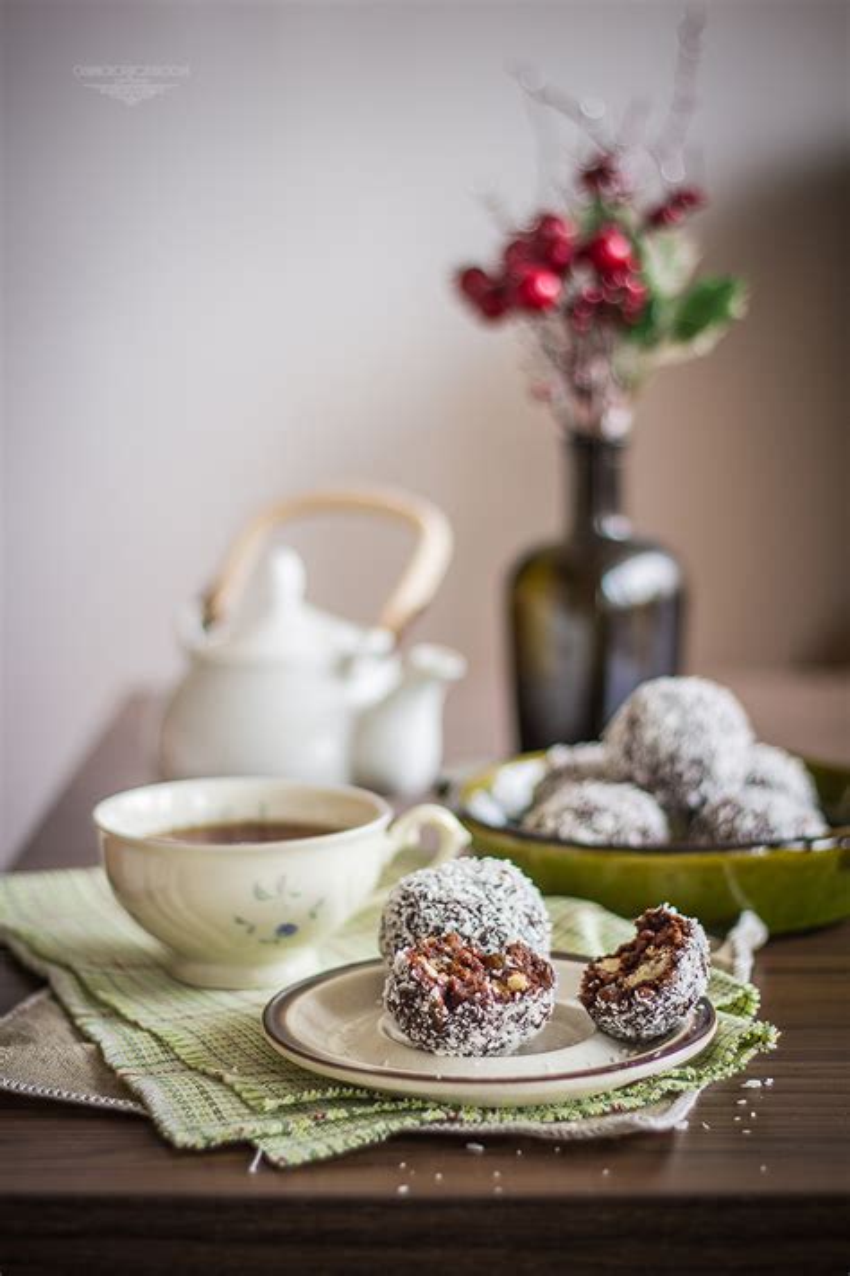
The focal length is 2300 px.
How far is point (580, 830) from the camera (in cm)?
92.7
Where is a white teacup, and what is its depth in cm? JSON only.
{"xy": [251, 880], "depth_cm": 84.0}
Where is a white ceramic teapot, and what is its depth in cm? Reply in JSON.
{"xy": [311, 664], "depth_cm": 118.1}
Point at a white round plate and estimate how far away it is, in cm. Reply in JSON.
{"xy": [519, 1079], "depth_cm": 73.4}
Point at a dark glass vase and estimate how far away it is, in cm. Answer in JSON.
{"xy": [590, 611], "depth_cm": 122.6}
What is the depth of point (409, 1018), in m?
0.758
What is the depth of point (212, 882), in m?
0.839
